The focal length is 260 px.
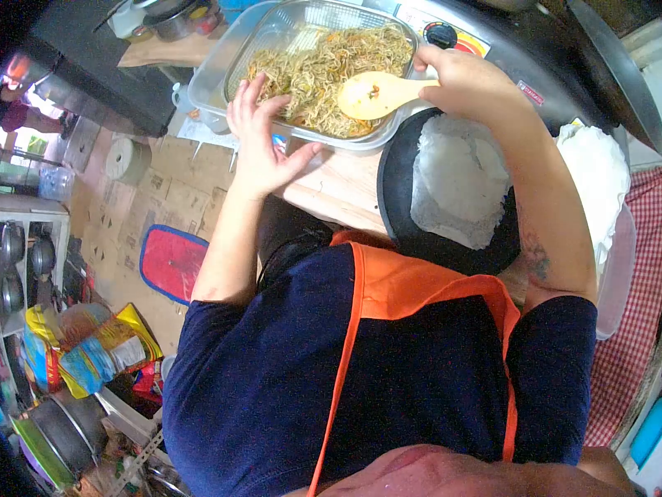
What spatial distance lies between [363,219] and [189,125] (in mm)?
1083

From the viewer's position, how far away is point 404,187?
372 millimetres

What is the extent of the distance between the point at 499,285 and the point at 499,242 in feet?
0.678

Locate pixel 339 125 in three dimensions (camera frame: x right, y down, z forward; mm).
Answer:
(10, -173, 329)

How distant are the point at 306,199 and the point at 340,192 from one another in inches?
2.11

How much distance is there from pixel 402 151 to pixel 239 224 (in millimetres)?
260

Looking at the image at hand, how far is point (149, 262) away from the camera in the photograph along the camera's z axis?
0.978 meters

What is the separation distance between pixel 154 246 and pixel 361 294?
1.145 meters

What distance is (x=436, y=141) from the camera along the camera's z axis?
1.185ft

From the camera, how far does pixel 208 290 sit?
317 millimetres

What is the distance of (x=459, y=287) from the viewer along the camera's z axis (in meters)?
0.224

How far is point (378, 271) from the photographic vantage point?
278 mm

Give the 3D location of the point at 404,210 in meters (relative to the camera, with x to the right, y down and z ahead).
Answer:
(0.111, -0.058, 0.376)

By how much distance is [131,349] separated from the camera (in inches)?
31.04

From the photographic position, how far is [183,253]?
39.62 inches

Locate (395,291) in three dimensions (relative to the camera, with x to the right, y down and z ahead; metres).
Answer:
(0.066, 0.044, 0.253)

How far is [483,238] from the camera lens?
1.234 ft
